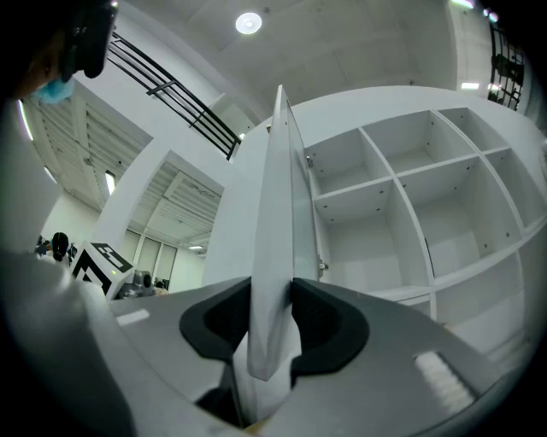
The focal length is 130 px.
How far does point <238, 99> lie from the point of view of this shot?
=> 2.482 metres
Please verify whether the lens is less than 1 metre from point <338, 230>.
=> yes
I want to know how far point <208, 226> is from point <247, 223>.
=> 2.646 metres
